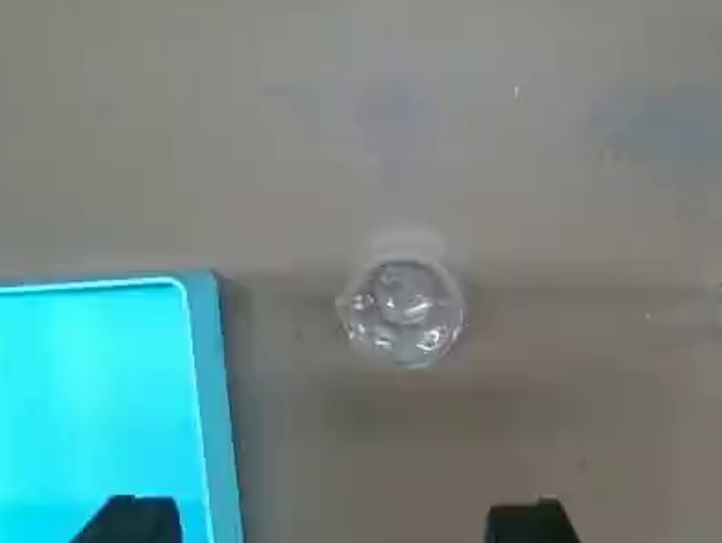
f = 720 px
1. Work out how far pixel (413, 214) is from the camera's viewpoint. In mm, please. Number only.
553
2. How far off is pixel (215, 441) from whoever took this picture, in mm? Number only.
540
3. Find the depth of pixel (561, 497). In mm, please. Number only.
576
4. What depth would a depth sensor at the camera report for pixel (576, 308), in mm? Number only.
554
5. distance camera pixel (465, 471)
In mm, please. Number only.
581
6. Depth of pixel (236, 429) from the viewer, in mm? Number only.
592
